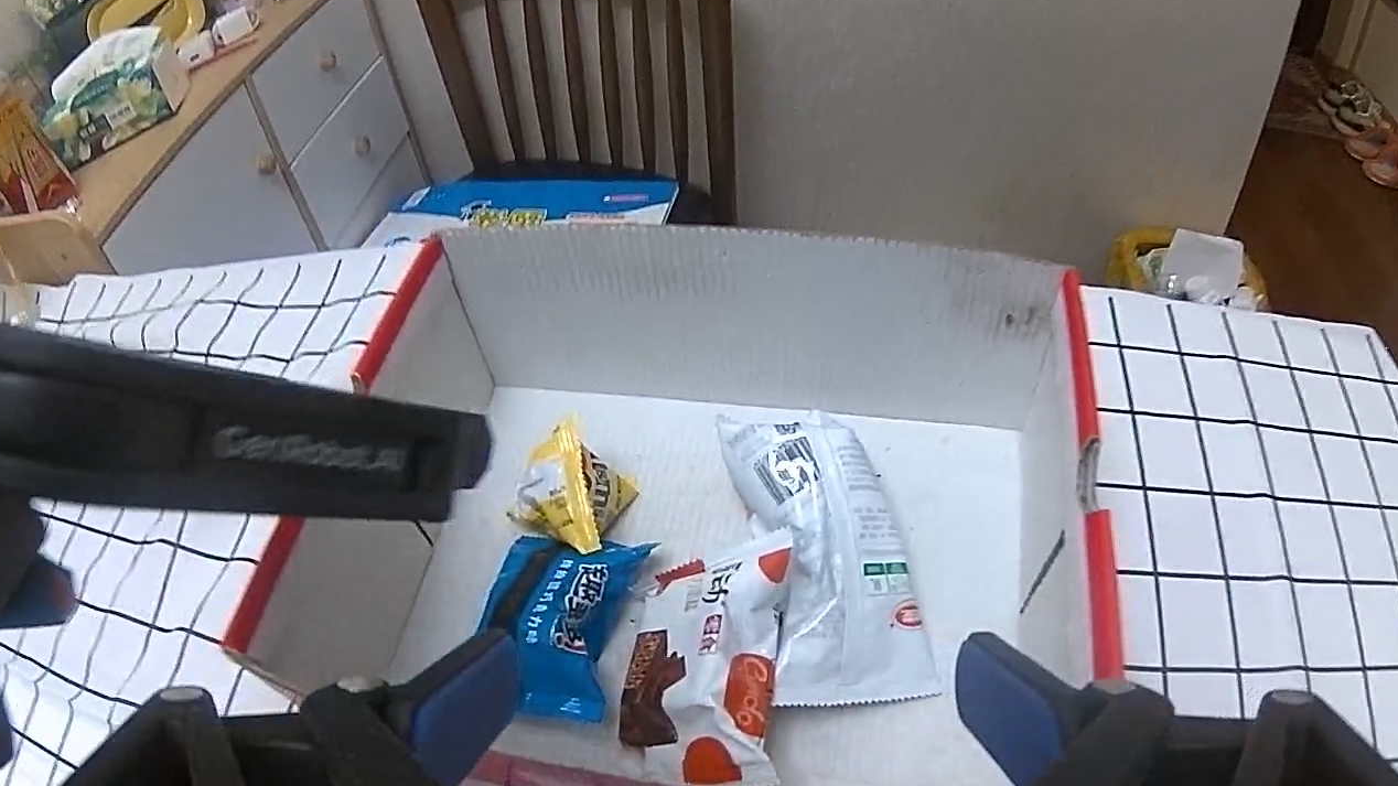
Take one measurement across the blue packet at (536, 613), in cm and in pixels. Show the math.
True span ~ 5.2 cm
Endpoints: (486, 598), (609, 635)
Apparent span = sqrt((609 - 486)**2 + (635 - 598)**2) = 128 px
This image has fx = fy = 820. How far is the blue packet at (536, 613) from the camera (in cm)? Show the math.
Distance = focal length * true span / apparent span = 820 * 5.2 / 128 = 33.3 cm
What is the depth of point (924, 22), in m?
0.944
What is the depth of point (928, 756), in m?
0.296
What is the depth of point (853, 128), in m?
1.087
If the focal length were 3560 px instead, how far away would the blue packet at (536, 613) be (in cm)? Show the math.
Distance = focal length * true span / apparent span = 3560 * 5.2 / 128 = 144.6 cm
